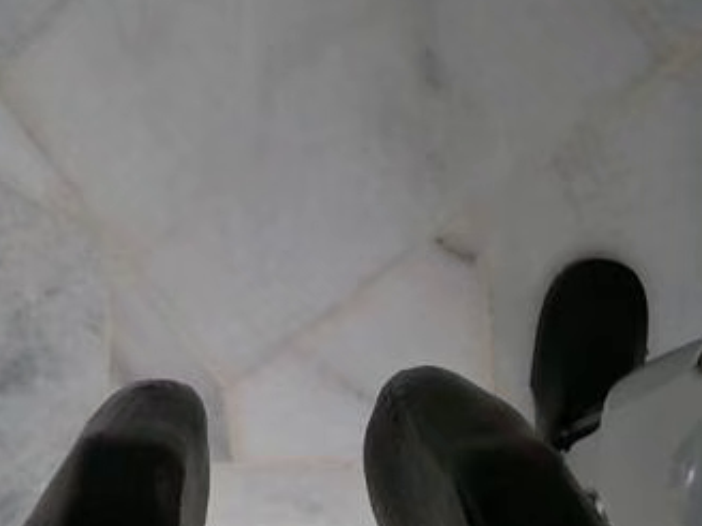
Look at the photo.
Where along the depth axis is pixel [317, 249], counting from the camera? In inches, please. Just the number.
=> 26.1
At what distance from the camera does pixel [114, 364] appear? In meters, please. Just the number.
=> 0.672
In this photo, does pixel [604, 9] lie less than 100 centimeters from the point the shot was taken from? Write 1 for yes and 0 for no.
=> 1
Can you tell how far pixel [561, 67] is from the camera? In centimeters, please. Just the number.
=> 65.2
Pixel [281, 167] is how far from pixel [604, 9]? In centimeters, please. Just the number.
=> 24.8
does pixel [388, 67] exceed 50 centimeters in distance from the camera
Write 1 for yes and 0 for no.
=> 1
